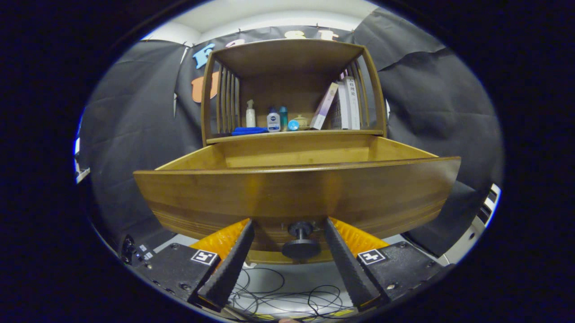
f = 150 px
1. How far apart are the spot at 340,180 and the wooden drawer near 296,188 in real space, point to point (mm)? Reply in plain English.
Looks like 42 millimetres.
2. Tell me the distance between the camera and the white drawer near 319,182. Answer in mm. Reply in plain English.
I can't find the white drawer in this picture.
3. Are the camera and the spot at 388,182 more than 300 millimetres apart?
No.
